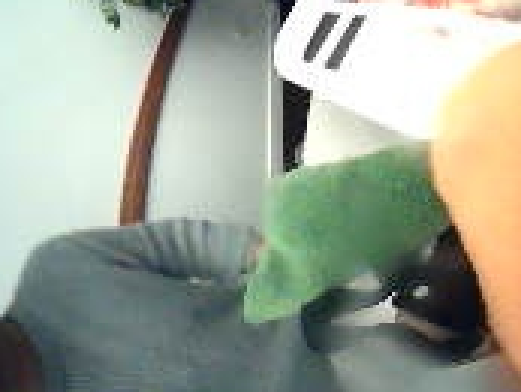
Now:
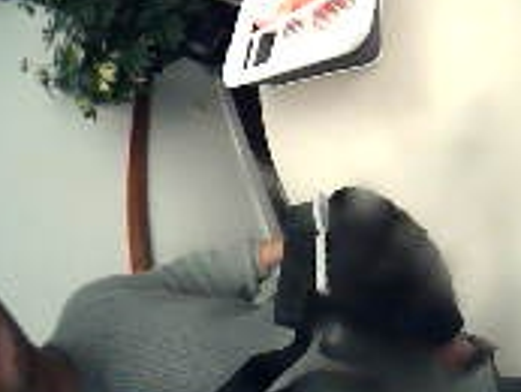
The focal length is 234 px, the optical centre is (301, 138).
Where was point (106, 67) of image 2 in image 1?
out of view
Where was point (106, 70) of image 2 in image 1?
out of view
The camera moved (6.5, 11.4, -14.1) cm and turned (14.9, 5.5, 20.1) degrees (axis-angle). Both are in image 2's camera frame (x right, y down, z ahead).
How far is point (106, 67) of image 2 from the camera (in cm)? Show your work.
Match in image 1: out of view, so can't triangulate
Depth ≈ 66.2 cm
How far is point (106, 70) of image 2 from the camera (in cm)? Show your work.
Match in image 1: out of view, so can't triangulate
Depth ≈ 66.2 cm
